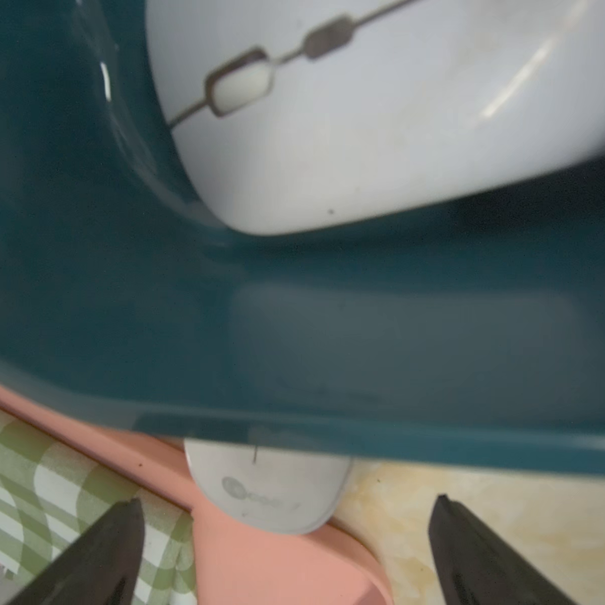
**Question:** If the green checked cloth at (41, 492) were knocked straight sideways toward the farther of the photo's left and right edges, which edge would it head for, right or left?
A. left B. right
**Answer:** B

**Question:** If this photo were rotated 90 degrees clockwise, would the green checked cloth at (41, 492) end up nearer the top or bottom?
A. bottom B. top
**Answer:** B

